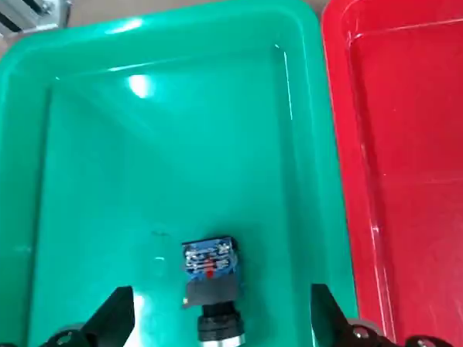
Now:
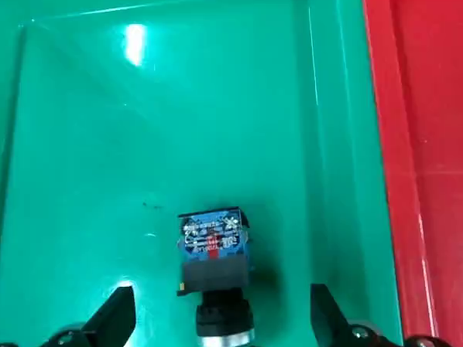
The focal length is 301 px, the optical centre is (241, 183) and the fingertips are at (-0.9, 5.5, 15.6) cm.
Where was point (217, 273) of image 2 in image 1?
[213, 289]
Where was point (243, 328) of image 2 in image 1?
[235, 333]
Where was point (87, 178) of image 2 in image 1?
[104, 210]
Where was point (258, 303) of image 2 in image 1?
[247, 313]
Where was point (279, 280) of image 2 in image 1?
[265, 295]
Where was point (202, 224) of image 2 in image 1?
[200, 250]
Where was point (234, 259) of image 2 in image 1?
[227, 278]
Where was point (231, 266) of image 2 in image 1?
[225, 283]
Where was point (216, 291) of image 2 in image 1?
[213, 304]
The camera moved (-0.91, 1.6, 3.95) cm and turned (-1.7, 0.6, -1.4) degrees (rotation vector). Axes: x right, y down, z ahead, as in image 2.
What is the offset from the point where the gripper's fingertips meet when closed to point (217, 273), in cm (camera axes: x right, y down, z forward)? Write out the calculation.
Match in image 1: (213, 289)
Lens distortion: small
With the camera's turn undone = (213, 289) rotated by (1.7, -0.6, 1.4) degrees = (208, 278)
Shift in x = 208 - 217 = -9 px, too small to triangulate
Estimated depth: about 14.8 cm
Right of the camera = (x - centre x) * depth / focal length = (217 - 241) * 14.8 / 301 = -1.2 cm
Down from the camera = (y - centre y) * depth / focal length = (273 - 183) * 14.8 / 301 = 4.4 cm
Offset = (right, down, depth) - fingertips = (-1.2, 4.4, 14.8) - (-0.9, 5.5, 15.6) = (-0.3, -1.1, -0.8) cm
Between the fingers? maybe
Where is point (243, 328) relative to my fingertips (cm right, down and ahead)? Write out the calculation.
Match in image 1: (235, 333)
Lens distortion: small
With the camera's turn undone = (235, 333) rotated by (1.7, -0.6, 1.4) degrees = (228, 322)
Shift in x = 228 - 243 = -15 px
Pixels from centre = 228 - 241 = -13 px
Depth = (focal length * move right - pixels from centre * move ahead) / shift = (301 * (-0.91) - (-13) * 3.95) / (-15) = (-273.91 - (-51.35)) / (-15) = -222.56 / (-15) = 14.8 cm
Right of the camera = (x - centre x) * depth / focal length = (243 - 241) * 14.8 / 301 = 0.1 cm
Down from the camera = (y - centre y) * depth / focal length = (328 - 183) * 14.8 / 301 = 7.1 cm
Offset = (right, down, depth) - fingertips = (0.1, 7.1, 14.8) - (-0.9, 5.5, 15.6) = (1.0, 1.6, -0.8) cm
Between the fingers? maybe
